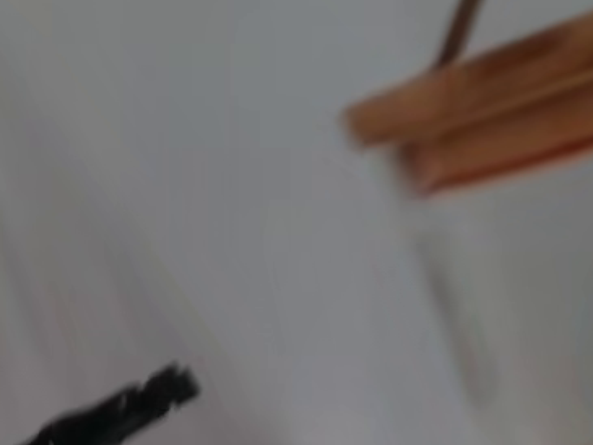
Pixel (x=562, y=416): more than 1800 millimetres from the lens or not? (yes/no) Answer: no
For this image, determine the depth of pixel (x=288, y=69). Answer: 825 millimetres
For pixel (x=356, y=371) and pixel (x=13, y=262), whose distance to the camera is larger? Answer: pixel (x=13, y=262)
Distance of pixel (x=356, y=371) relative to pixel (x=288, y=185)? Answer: 180 millimetres
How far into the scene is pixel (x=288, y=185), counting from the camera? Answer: 877 millimetres
